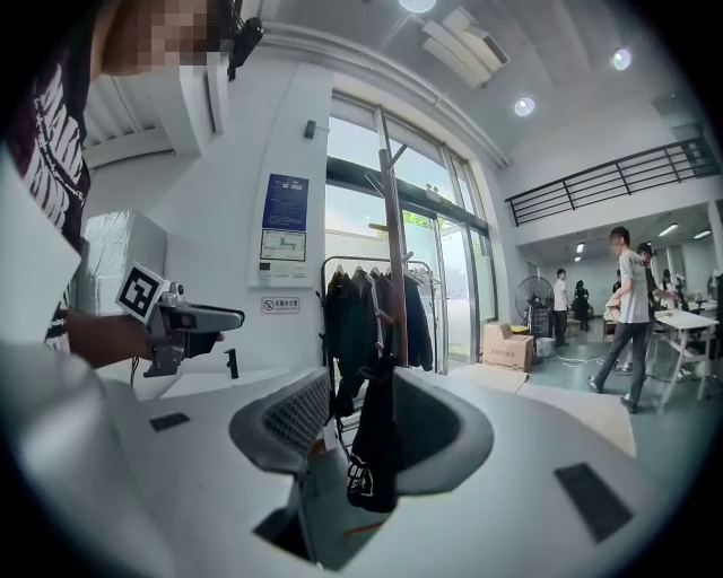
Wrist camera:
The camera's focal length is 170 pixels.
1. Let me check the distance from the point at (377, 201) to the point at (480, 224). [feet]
8.0 feet.
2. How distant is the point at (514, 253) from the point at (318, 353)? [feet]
14.7 feet.
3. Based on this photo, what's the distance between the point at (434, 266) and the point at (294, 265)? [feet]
6.0 feet.
